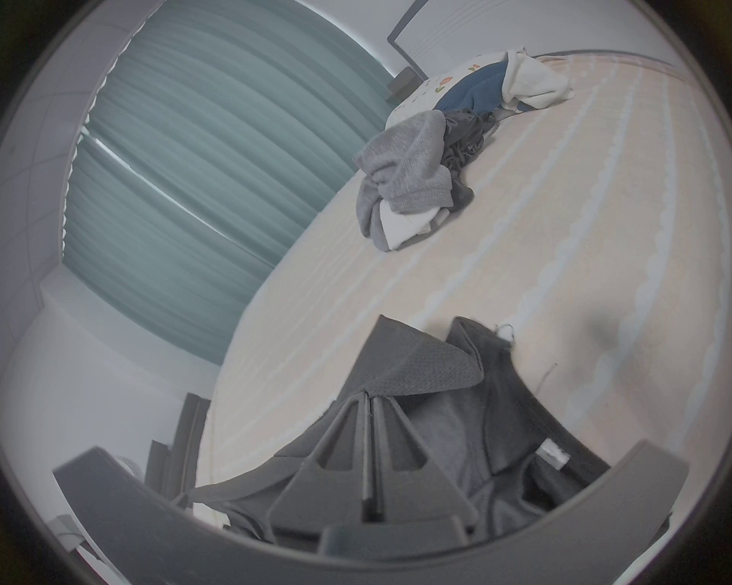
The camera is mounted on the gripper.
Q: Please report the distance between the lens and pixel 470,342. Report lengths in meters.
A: The camera is 0.136 meters from pixel 470,342.
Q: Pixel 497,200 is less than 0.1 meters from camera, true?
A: No.
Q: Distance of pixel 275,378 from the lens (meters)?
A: It's 0.393 meters away.
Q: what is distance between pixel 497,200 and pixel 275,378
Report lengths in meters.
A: About 0.510 meters apart.
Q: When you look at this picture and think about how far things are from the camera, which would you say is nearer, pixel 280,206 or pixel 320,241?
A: Pixel 320,241 is the nearer one.
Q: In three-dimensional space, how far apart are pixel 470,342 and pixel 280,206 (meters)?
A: Looks like 1.515 meters.
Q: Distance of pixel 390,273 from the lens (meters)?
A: About 0.285 meters from the camera.
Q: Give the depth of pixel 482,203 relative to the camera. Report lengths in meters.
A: Its depth is about 0.221 meters.
